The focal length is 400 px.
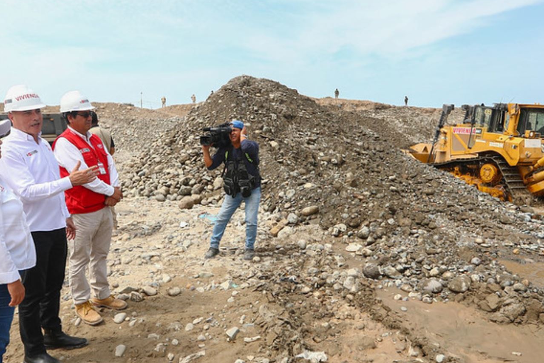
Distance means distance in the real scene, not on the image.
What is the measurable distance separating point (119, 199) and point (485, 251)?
16.5 feet

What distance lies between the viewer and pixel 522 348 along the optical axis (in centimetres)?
338

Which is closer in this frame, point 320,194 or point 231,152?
point 231,152

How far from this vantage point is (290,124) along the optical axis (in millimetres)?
9543

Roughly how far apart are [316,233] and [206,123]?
16.3 ft

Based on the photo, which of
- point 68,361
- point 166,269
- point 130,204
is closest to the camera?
point 68,361

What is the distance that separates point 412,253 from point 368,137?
5.82 meters

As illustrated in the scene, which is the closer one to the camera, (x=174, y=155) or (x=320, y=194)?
(x=320, y=194)

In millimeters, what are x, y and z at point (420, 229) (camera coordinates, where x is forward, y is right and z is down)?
(5961, 2318, 742)

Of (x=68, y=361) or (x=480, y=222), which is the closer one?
(x=68, y=361)

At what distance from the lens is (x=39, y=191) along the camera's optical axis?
2.89 metres

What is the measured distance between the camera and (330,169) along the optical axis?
7875 mm

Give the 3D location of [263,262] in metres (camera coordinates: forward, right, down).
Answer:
(5.06, -0.10, 1.04)

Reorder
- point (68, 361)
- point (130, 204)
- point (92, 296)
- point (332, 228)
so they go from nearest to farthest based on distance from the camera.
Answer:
point (68, 361) < point (92, 296) < point (332, 228) < point (130, 204)

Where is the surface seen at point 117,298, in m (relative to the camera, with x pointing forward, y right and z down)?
(4.08, -1.52, 1.17)

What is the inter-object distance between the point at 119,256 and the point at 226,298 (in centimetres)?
199

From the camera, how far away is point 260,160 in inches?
319

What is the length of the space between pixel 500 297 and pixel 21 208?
14.4 ft

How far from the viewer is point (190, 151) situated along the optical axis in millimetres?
9175

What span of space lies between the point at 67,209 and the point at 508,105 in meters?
10.1

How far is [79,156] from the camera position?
3452 millimetres

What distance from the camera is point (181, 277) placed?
4714mm

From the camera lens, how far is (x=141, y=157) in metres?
10.6
